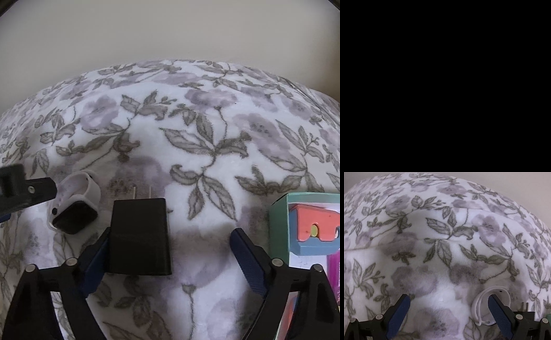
the blanket @ x=442, y=232 z-depth: 17.0 centimetres
the spot at x=510, y=251 camera depth: 16.9 centimetres
the spot at x=443, y=179 observed depth: 25.1 centimetres
